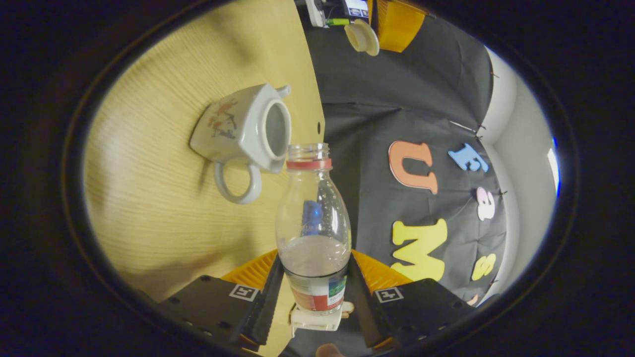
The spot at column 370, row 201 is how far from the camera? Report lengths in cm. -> 64.0 cm
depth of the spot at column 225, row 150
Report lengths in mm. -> 91 mm
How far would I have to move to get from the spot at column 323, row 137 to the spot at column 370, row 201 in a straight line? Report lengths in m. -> 0.472 m
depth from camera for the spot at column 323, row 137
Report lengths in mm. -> 853 mm
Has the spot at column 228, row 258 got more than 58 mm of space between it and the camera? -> yep
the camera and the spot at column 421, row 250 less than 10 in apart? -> nope
